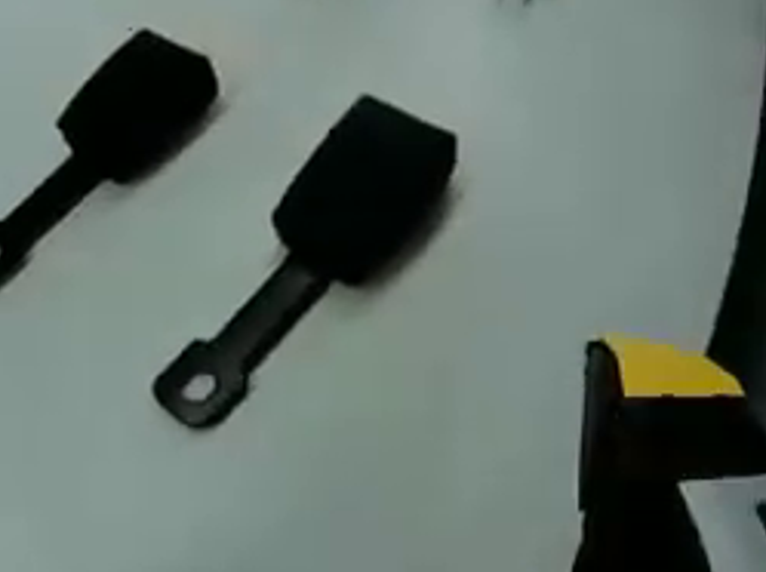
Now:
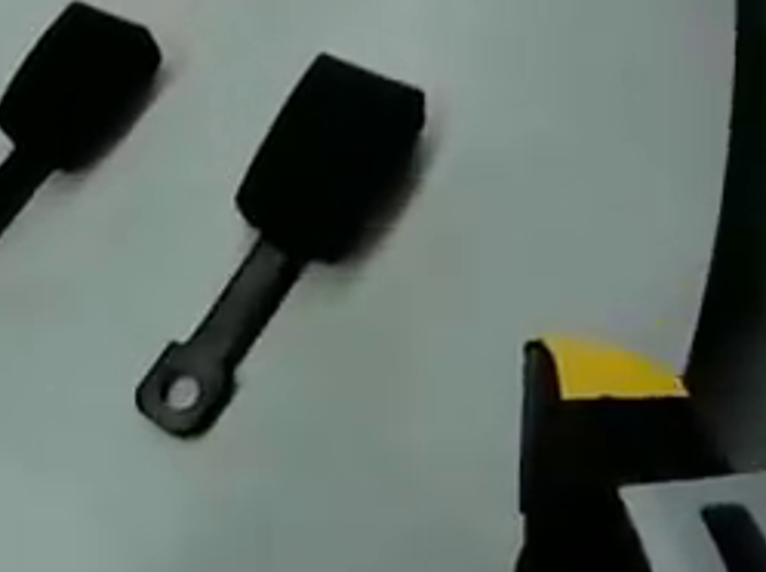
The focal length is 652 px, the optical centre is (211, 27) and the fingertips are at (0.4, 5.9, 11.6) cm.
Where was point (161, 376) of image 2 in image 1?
[181, 371]
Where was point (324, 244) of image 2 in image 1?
[348, 267]
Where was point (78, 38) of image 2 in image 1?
[142, 62]
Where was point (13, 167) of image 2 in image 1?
[68, 172]
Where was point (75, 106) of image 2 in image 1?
[133, 124]
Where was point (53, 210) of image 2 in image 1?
[102, 214]
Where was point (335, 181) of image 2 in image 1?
[365, 211]
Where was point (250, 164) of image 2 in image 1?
[288, 187]
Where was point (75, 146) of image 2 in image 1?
[128, 160]
